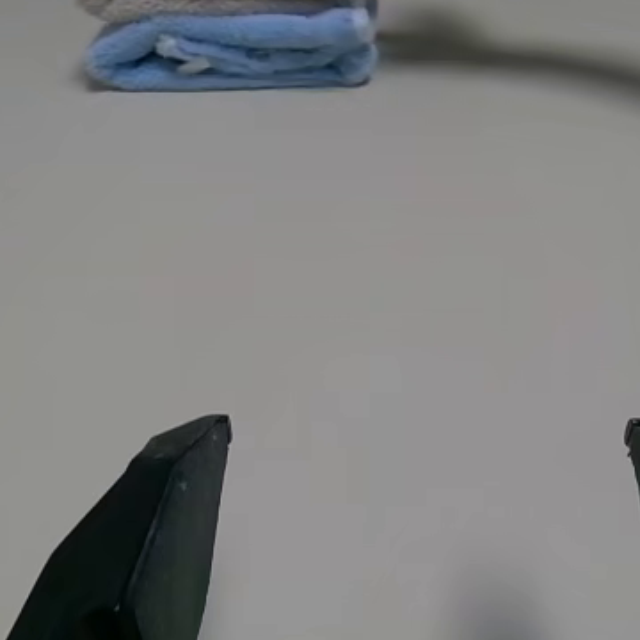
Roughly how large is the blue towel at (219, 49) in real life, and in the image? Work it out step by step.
Physical size ≈ 17.4 cm
Edges: (87, 53), (373, 46)
Size in pixels = √((373 - 87)² + (53 - 46)²) = 286 px
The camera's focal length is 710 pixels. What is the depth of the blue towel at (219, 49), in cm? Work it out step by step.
Distance = focal length × physical size / size in pixels = 710 × 17.4 / 286 = 43.2 cm
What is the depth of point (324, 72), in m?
0.44
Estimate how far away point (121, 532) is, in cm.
8.7
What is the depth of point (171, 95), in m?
0.43
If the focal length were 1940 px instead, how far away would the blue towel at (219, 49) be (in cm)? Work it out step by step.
Distance = focal length × physical size / size in pixels = 1940 × 17.4 / 286 = 118.0 cm
